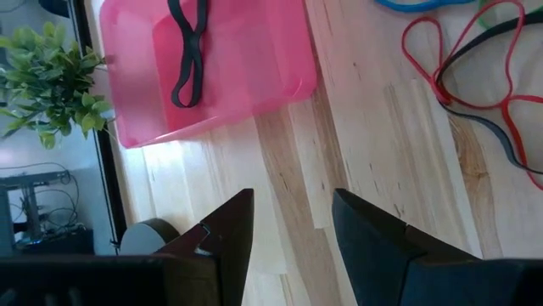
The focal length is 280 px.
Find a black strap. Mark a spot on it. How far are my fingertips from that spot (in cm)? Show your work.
Where the fingertips would meet: at (299, 203), depth ≈ 11.0 cm
Black strap: at (191, 56), depth ≈ 33.9 cm
Ahead = object depth - fingertip depth = 33.9 - 11.0 = 22.9 cm
Right of the fingertips ≈ -11.2 cm
Down from the fingertips ≈ -14.1 cm
Total distance = √(ahead² + right² + down²) = √(22.9² + (-11.2)² + (-14.1)²) = 29.1 cm
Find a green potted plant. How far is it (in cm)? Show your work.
Pixel: (46, 81)
Edges: (45, 24), (58, 138)
Size in pixels = √((58 - 45)² + (138 - 24)²) = 115 px
Physical size ≈ 14.7 cm
Depth = focal length × physical size / size in pixels = 280 × 14.7 / 115 = 35.8 cm
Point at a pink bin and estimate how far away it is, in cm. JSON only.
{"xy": [259, 64], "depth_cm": 29.4}
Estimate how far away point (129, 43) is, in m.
0.369
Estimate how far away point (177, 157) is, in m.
0.384
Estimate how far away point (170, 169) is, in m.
0.395
